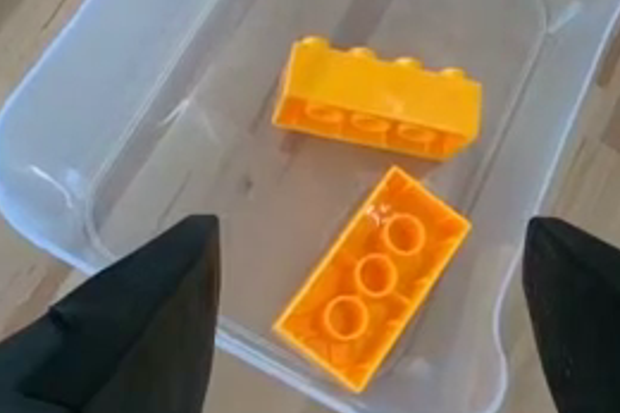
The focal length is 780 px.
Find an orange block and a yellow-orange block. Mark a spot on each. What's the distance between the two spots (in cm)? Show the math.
Orange block: at (349, 313), depth ≈ 24.0 cm
Yellow-orange block: at (354, 99), depth ≈ 25.2 cm
Offset in the image plane ≈ 6.7 cm
Depth offset = 25.2 - 24.0 = 1.2 cm
Straight-line distance = sqrt(offset in the image plane^2 + depth offset^2) = sqrt(6.7^2 + 1.2^2) = 6.8 cm
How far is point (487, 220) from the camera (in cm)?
28.0
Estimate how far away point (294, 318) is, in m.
0.237
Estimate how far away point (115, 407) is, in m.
0.062
